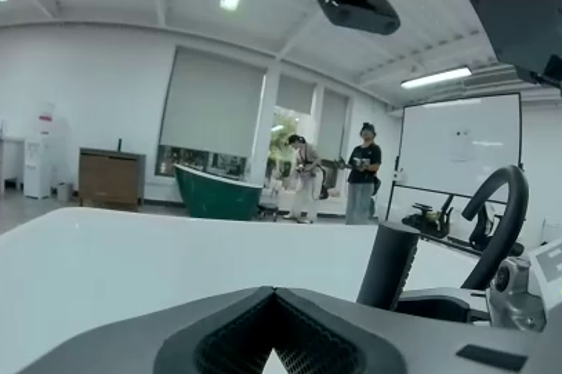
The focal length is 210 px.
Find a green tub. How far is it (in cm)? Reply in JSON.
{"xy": [207, 195], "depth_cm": 250.0}
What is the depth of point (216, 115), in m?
3.16
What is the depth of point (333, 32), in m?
2.50
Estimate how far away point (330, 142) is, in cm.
398.2
